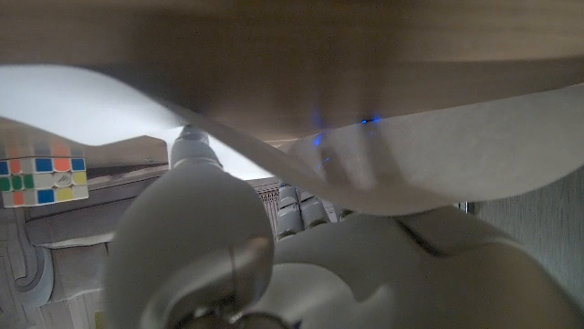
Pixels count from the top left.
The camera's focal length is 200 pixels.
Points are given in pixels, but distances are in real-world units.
From point x=59, y=283 to point x=142, y=179 it is 410 millimetres.
From point x=495, y=216 to point x=153, y=175 it is 2031 millimetres.
From point x=102, y=234 to point x=46, y=311 it is 279 millimetres.
Point x=102, y=234 is at a depth of 694 millimetres.
Point x=46, y=311 is at a depth of 672 millimetres.
Looking at point x=142, y=179 and point x=495, y=216, the camera sits closer to point x=142, y=179.
